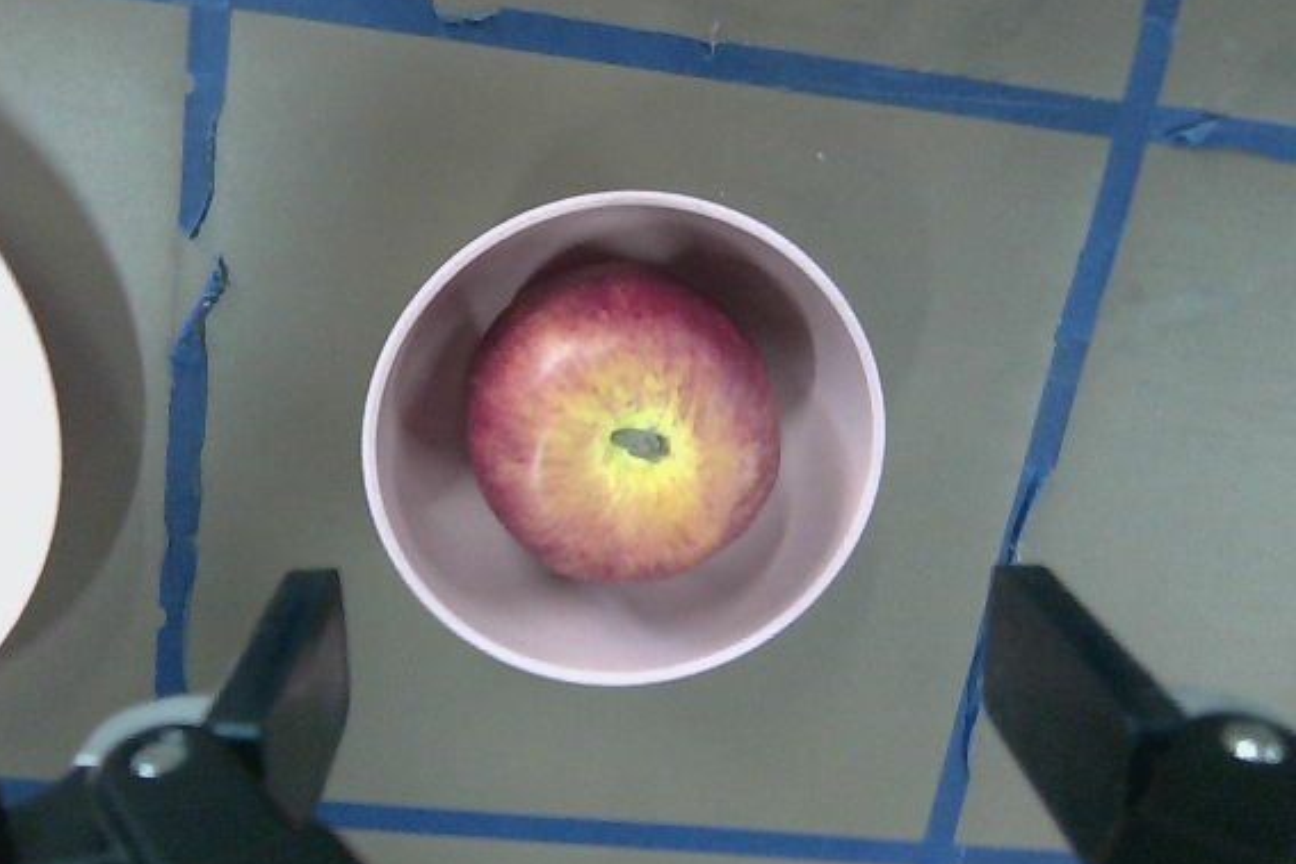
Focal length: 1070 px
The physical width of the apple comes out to 69 mm.
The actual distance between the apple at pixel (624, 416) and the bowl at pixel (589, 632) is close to 70 mm.
